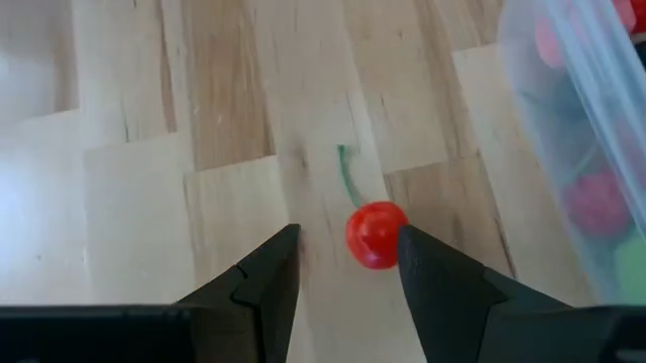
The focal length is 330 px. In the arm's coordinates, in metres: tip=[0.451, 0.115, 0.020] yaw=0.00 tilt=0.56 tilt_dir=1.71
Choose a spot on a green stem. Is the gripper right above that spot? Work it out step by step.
Green stem: at (346, 176)
Where the gripper would land: (355, 242)
Offset right in the picture ≈ -0.004 m
Offset up in the picture ≈ 0.028 m
Picture right, in the arm's axes = (cos(yaw), sin(yaw)) = (cos(0.00), sin(0.00)) = (1.000, 0.000)
Picture up, in the arm's axes = (-sin(yaw), cos(yaw)) = (0.000, 1.000)
Move = offset right × picture right + offset up × picture up = -0.004 × (1.000, 0.000) + 0.028 × (0.000, 1.000) = (-0.004, 0.028) m
Target = tip + move = (0.451, 0.115) + (-0.004, 0.028) = (0.447, 0.143) m
Length of the move = √((-0.004)² + 0.028²) = 0.028 m
Lined up (within 0.02 m)? 0.028 ≥ 0.02, so no
